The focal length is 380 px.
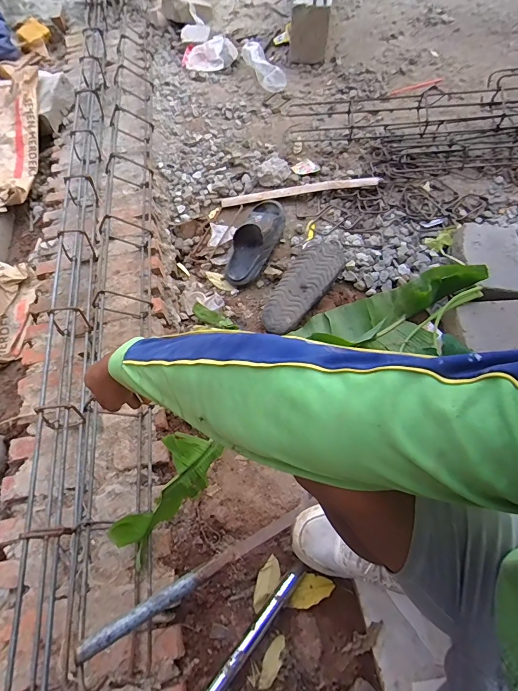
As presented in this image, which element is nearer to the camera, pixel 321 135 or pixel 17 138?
pixel 17 138

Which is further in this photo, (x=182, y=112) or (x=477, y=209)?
(x=182, y=112)

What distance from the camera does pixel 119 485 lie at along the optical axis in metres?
0.711

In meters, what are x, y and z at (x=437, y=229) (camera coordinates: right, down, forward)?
(0.492, -0.318, 1.041)

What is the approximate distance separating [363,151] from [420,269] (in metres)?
0.534

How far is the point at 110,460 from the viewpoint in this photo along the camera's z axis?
734 millimetres

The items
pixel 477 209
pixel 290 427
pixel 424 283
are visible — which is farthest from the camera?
pixel 477 209

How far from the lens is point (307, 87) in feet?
4.788

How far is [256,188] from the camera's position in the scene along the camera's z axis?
1205mm

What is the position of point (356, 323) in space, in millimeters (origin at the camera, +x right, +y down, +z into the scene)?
(242, -55, 940)

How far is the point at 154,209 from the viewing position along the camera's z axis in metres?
1.104

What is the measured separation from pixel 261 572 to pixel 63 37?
2.083m

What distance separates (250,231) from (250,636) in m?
0.893

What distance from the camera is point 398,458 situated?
22.9 cm

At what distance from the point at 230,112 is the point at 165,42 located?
0.539 metres

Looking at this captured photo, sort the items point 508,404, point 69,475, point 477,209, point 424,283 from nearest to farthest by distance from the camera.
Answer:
point 508,404, point 69,475, point 424,283, point 477,209

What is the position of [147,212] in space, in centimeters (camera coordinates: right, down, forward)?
(-30.1, -36.0, 102.6)

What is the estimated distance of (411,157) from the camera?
1.241m

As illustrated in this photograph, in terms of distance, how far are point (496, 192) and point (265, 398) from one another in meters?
1.214

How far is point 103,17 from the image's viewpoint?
154.3 cm

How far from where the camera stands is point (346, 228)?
110.0cm

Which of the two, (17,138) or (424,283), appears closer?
(424,283)

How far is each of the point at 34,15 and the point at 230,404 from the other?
2067 mm
